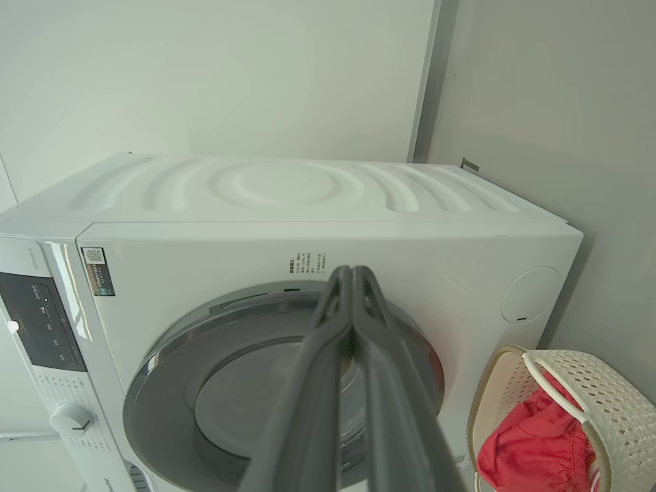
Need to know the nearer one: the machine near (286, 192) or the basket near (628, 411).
The basket.
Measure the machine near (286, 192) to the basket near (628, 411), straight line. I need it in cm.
57.0 cm.
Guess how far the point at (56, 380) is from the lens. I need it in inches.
18.0 in.
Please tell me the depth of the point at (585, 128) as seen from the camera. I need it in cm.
55.5 cm.
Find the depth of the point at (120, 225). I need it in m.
0.415 m.
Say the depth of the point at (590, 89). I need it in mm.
543 mm.
